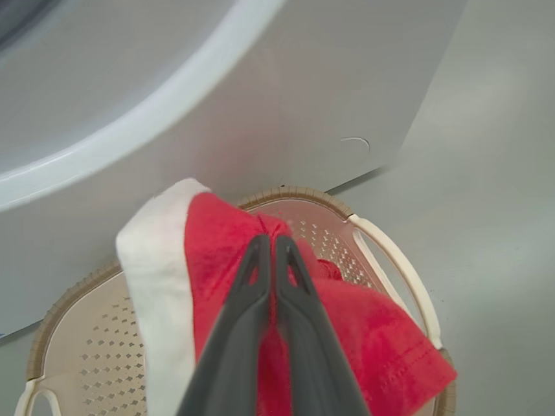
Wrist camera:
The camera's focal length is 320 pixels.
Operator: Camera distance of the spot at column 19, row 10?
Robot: 143 mm.
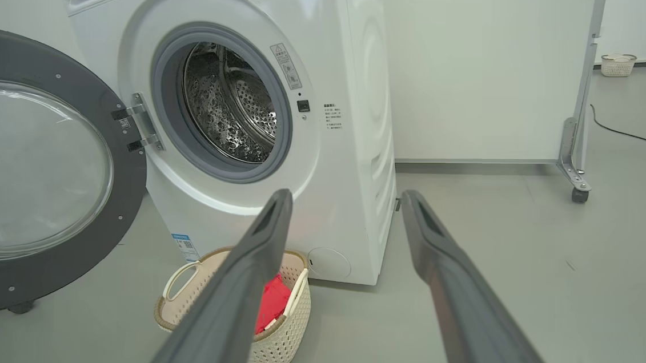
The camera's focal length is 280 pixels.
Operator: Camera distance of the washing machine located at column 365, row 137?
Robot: 576 mm.
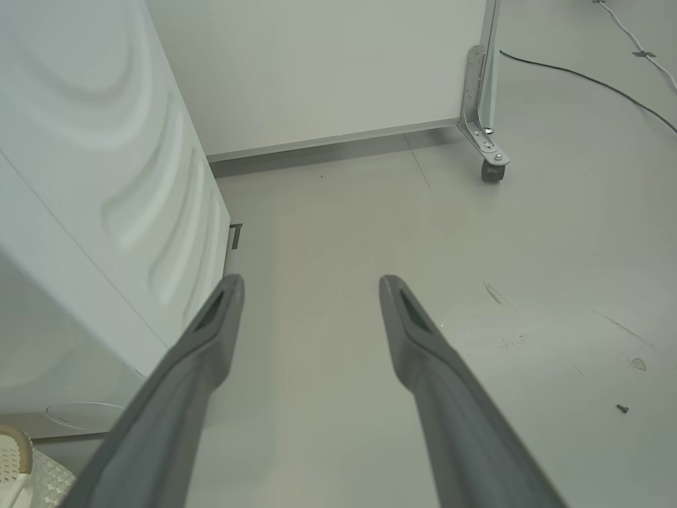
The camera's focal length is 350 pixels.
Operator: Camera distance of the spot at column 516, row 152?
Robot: 918 mm.
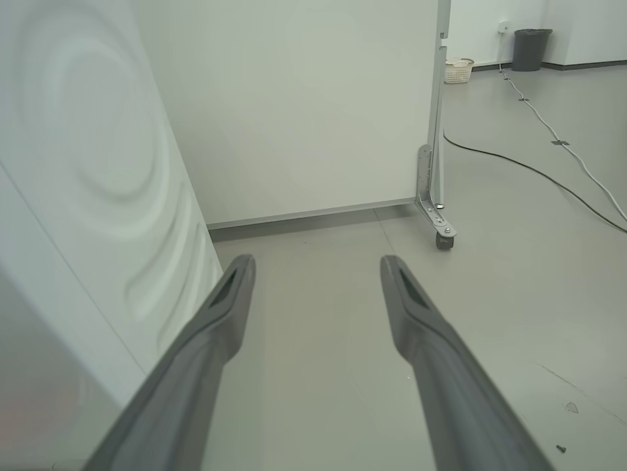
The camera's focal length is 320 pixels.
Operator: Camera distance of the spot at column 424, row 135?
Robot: 880 mm.
